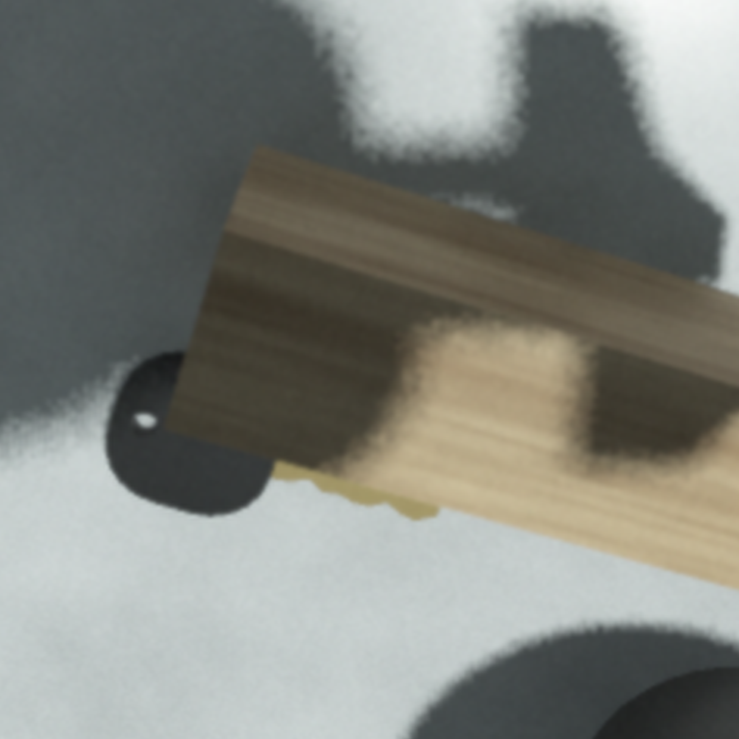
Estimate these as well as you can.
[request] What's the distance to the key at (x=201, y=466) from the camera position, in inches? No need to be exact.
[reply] About 8in.
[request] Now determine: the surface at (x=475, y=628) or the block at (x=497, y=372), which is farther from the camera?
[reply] The surface at (x=475, y=628).
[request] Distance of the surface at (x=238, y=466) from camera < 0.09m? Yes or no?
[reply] No.
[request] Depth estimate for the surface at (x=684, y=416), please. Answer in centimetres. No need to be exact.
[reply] About 15cm.
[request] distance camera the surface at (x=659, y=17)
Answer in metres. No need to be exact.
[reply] About 0.16m.
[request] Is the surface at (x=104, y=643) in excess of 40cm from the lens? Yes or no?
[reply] No.
